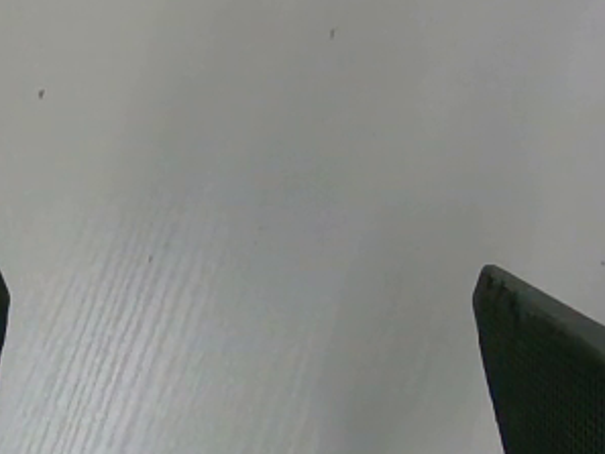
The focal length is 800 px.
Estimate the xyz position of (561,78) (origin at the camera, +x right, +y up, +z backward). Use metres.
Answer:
(0.094, 0.055, -0.296)

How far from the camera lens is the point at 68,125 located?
30.8 centimetres

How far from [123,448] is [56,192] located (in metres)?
0.10

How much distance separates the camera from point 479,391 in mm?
279

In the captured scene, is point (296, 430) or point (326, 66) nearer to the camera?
point (296, 430)

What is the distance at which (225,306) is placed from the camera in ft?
0.95

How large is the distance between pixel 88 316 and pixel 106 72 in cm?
9.7

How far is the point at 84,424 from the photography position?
287 millimetres

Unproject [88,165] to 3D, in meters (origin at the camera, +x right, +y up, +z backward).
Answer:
(-0.083, 0.024, -0.304)

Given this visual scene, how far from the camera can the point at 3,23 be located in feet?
1.04

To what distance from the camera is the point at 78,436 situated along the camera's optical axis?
28.6 cm

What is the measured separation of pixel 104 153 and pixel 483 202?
5.65 inches

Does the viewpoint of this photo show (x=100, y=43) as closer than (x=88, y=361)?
No

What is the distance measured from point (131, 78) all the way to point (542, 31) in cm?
15.8

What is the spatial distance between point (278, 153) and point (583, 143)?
110mm

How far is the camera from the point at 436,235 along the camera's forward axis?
0.948 ft

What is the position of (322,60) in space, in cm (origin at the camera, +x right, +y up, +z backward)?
(0.7, 6.4, -30.4)

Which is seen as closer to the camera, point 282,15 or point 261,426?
point 261,426

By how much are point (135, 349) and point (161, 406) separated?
0.074 feet

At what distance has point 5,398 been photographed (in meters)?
0.29

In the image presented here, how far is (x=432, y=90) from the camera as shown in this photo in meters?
0.30
